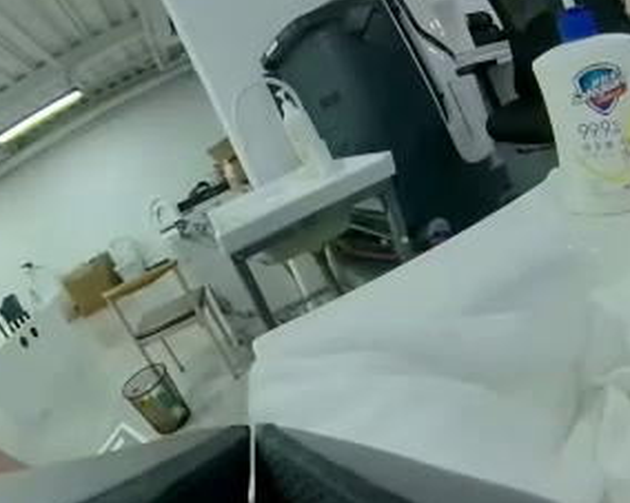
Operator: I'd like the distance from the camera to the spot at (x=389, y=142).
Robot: 123cm.
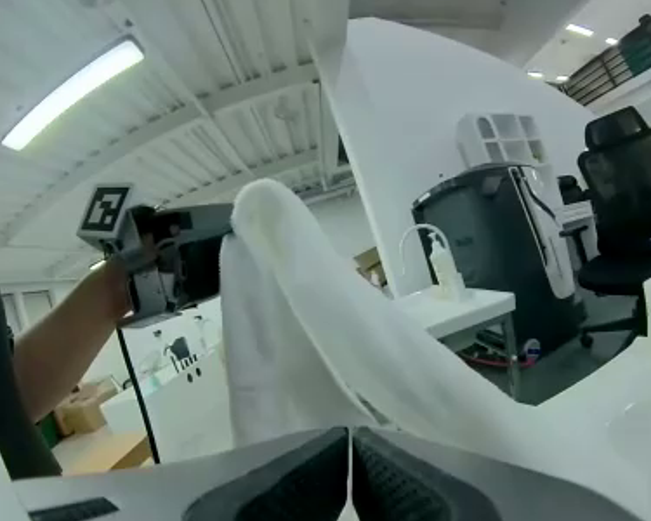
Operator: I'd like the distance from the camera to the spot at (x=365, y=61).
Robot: 253cm.
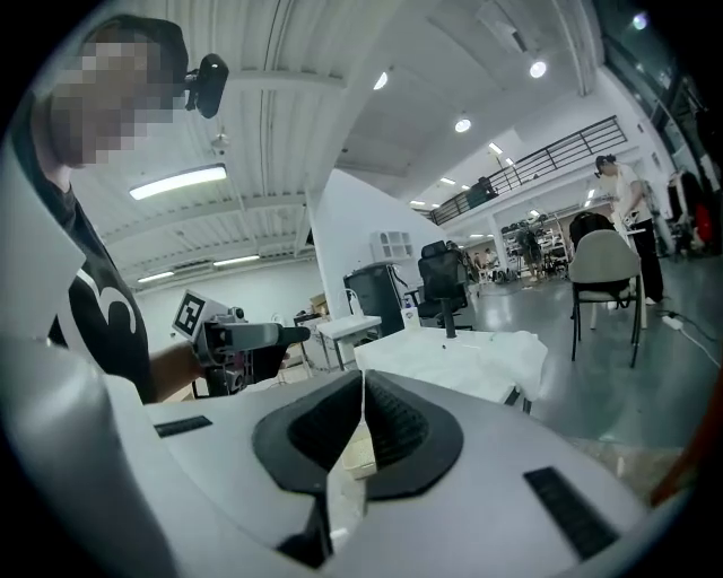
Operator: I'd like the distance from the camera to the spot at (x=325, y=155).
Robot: 163cm.
